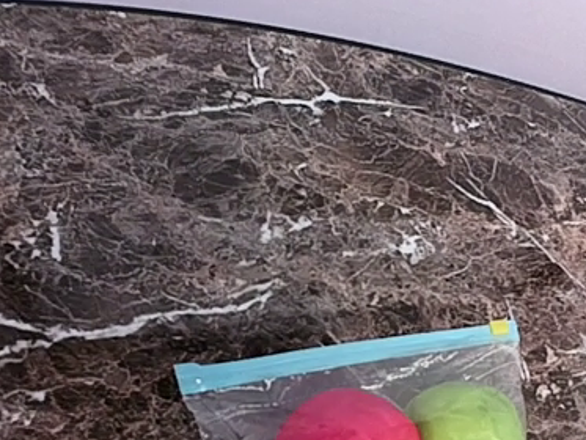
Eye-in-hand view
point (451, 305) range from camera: 40.1 cm
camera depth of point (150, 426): 29.0 cm
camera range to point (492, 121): 55.2 cm
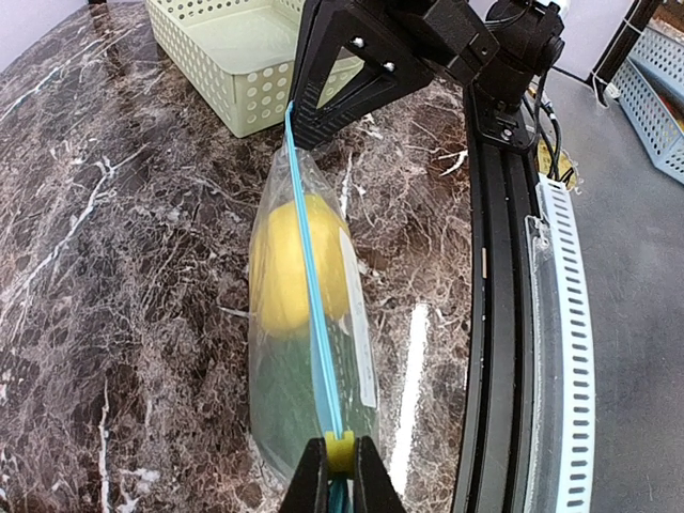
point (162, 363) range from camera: 21.8 cm
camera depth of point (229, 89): 26.9 cm
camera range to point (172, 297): 24.1 cm
